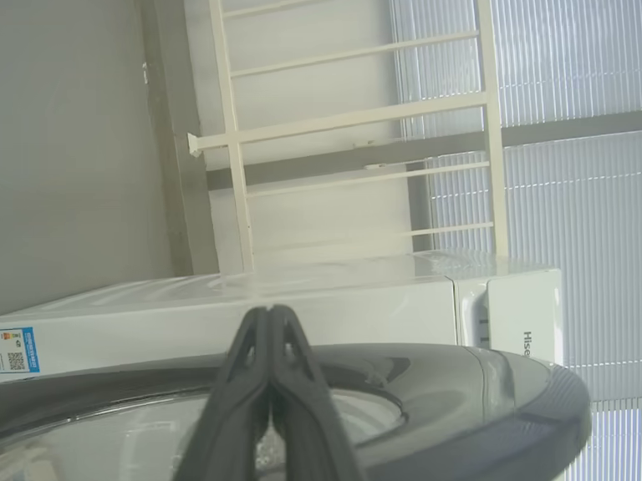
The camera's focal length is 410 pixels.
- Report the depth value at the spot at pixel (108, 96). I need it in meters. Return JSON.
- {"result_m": 0.826}
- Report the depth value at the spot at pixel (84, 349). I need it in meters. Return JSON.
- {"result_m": 0.492}
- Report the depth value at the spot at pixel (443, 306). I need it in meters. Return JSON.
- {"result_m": 0.462}
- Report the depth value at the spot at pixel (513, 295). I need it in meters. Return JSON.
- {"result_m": 0.458}
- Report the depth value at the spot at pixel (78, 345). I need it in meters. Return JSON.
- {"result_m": 0.494}
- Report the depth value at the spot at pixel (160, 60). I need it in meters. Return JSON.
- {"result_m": 1.020}
